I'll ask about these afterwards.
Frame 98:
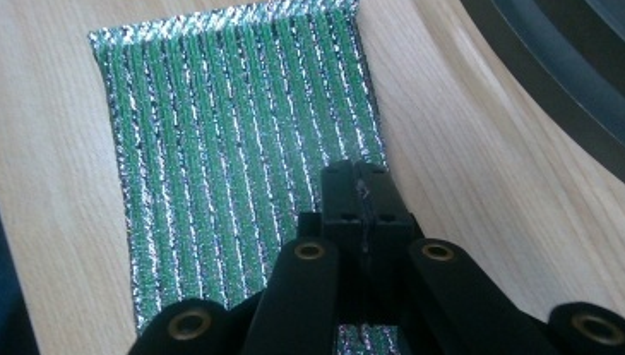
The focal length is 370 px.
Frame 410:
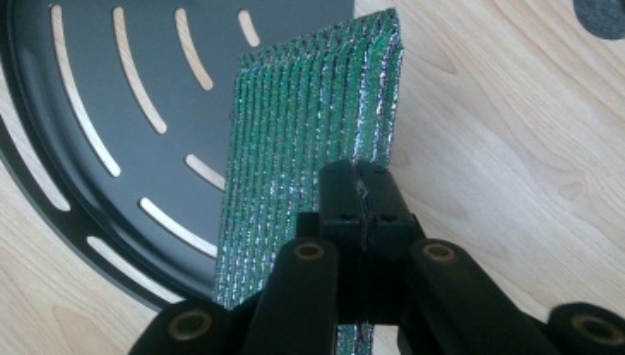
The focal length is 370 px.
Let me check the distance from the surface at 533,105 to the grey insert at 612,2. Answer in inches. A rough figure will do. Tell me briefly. 3 inches or so.
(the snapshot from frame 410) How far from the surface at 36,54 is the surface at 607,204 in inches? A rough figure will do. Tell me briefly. Around 15 inches, point to point.
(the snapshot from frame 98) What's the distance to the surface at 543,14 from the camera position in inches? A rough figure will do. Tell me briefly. 4 inches from the camera.
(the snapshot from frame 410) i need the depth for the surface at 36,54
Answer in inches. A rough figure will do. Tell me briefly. The camera is 9 inches from the surface at 36,54.
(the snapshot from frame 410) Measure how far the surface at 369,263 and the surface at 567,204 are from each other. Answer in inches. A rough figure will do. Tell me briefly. Straight line: 8 inches.
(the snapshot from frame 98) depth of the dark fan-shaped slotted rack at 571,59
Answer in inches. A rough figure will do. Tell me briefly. Close to 4 inches.
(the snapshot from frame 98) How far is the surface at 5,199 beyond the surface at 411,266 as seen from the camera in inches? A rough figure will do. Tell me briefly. I'd say 2 inches.
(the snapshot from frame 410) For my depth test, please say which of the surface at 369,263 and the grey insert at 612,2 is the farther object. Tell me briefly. The grey insert at 612,2.
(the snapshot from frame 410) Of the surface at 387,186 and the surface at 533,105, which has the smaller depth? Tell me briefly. That's the surface at 387,186.
